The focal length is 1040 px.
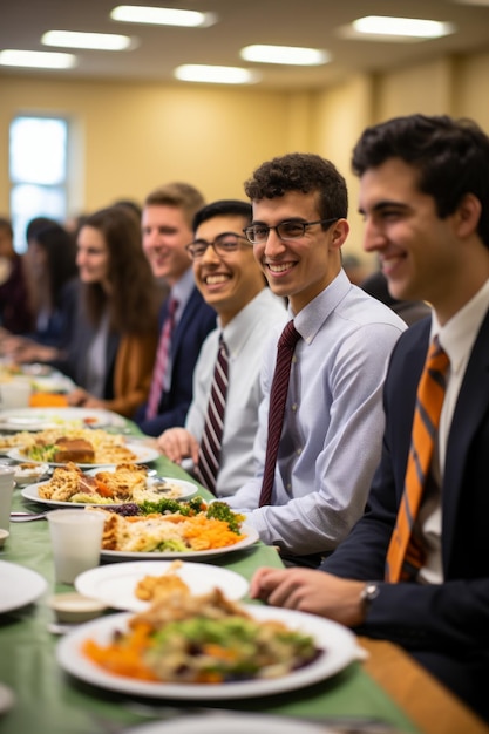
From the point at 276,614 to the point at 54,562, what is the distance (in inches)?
17.2

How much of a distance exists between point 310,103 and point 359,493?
11968 millimetres

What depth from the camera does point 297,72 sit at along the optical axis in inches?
478

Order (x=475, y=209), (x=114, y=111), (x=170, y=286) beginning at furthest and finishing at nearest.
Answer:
(x=114, y=111) → (x=170, y=286) → (x=475, y=209)

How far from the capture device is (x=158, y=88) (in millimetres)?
13391

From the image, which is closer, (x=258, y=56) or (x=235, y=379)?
(x=235, y=379)

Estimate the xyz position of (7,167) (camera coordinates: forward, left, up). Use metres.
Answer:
(12.87, 2.93, 2.48)

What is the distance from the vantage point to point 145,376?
500cm

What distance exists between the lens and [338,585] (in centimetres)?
159

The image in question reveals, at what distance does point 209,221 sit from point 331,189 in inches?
37.1

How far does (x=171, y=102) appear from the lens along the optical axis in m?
13.5

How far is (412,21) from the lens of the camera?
921 cm

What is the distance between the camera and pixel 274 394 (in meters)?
2.58

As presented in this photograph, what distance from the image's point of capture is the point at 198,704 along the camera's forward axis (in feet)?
3.74

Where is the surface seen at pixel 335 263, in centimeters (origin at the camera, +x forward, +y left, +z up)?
(263, -23, 26)

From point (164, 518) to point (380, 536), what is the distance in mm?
399

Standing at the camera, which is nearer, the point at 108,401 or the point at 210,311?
the point at 210,311

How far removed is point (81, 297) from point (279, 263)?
3414 mm

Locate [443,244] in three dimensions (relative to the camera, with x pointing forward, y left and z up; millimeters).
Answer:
(1688, -324, 199)

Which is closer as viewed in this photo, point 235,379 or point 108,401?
point 235,379

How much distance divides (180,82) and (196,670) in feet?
42.0

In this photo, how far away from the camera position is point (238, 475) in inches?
124

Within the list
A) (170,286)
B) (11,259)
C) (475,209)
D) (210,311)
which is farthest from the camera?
(11,259)
